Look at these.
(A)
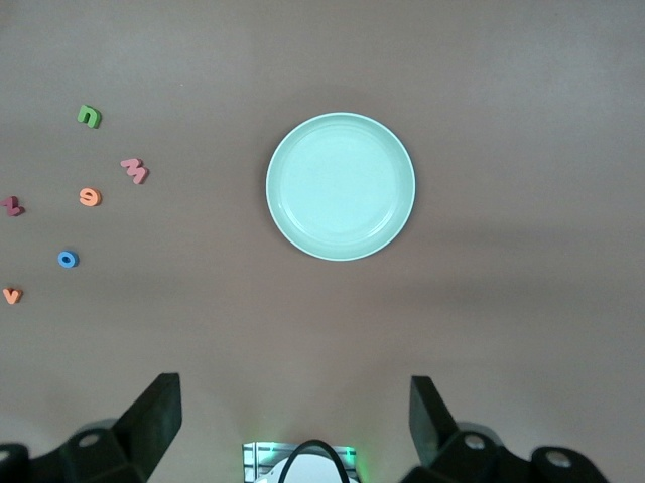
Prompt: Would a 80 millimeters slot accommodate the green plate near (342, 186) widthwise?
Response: no

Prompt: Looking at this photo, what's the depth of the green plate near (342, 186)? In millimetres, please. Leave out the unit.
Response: 538

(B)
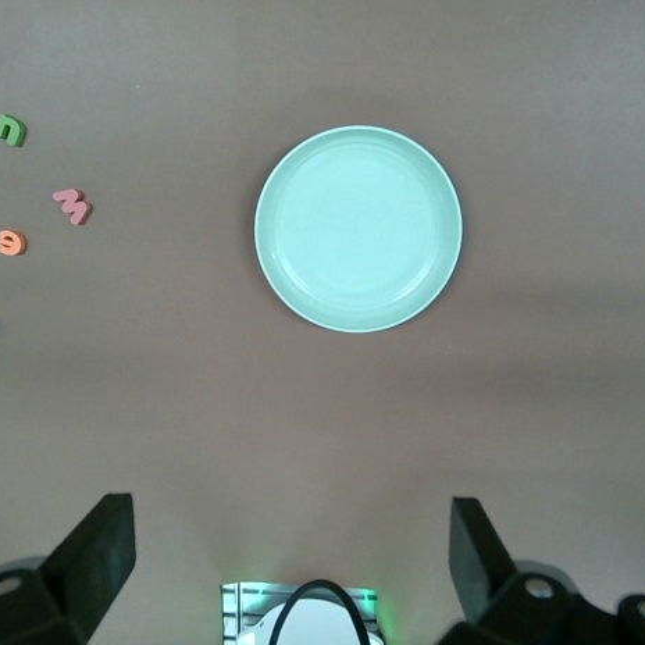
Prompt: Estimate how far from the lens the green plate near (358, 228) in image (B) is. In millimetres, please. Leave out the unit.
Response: 534

